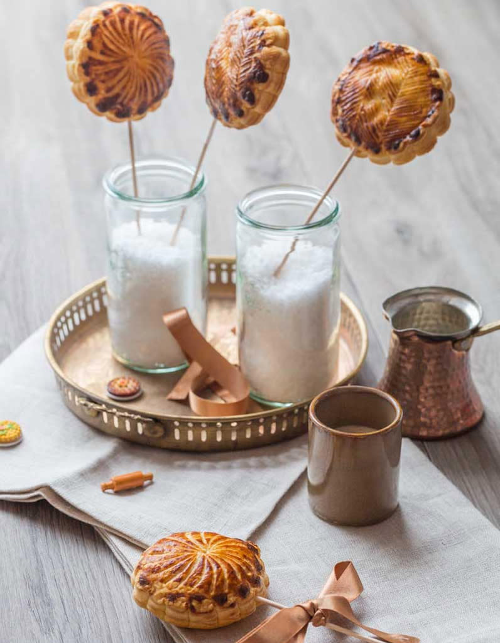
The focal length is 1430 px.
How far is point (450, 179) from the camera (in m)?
1.306
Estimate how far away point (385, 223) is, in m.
1.237
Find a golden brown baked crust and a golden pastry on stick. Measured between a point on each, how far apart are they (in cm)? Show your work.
Golden brown baked crust: at (200, 580), depth ≈ 79.7 cm
Golden pastry on stick: at (388, 108), depth ≈ 87.6 cm
Difference across the image ≈ 29.7 cm
Depth difference = 87.6 - 79.7 = 7.9 cm
Straight-line distance = √(difference across the image² + depth difference²) = √(29.7² + 7.9²) = 30.7 cm
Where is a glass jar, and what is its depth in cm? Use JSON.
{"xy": [287, 295], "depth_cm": 94.1}
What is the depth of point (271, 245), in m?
0.943
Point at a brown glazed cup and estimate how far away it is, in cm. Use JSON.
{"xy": [353, 454], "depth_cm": 85.6}
